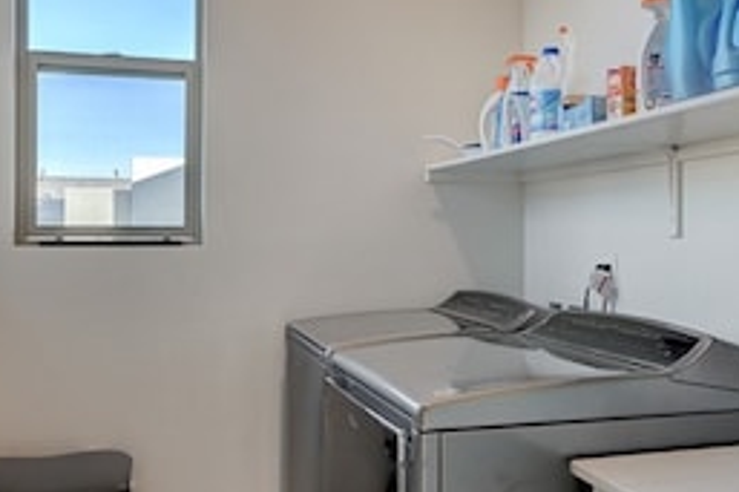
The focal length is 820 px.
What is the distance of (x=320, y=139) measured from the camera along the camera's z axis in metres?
2.94

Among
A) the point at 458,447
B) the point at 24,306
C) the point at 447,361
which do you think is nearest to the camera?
the point at 458,447

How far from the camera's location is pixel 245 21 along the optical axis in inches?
113

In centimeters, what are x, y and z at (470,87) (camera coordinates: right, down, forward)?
(39, -60, 308)

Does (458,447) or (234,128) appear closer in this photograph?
(458,447)

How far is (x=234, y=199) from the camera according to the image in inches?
113

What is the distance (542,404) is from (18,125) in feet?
6.72

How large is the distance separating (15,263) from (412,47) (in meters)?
1.53

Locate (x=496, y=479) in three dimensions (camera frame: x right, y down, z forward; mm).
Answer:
(230, 415, 1456)

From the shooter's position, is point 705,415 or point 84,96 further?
point 84,96

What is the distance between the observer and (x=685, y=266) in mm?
2124

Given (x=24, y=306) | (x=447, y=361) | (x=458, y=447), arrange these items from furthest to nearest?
1. (x=24, y=306)
2. (x=447, y=361)
3. (x=458, y=447)

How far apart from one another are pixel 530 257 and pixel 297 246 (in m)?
0.86

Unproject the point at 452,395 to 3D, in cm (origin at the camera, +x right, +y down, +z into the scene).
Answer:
(16, 27, 148)

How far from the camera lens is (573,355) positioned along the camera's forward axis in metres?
1.86

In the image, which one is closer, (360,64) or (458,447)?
(458,447)

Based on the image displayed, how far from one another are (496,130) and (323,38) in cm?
74

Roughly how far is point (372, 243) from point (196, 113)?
0.76 metres

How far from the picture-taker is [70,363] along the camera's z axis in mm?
2744

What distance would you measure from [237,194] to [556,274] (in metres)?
1.14

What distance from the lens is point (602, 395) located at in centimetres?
151

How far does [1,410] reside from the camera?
2.69m

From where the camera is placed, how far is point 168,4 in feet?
9.57
